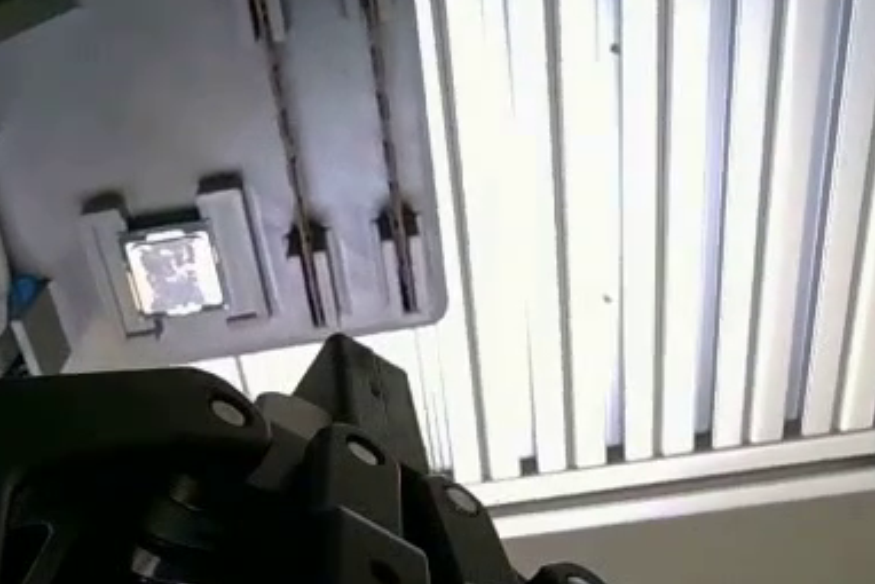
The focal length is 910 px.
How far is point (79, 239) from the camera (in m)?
0.360
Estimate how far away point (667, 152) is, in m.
0.346
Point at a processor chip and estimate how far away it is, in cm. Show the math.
Pixel: (170, 257)
Opposite edges: (164, 226), (182, 314)
Size in the image = sqrt((182 - 164)^2 + (314 - 226)^2) = 90 px
Actual size ≈ 3.5 cm
Depth = focal length * actual size / size in the image = 910 * 3.5 / 90 = 35.4 cm
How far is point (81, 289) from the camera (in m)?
0.371
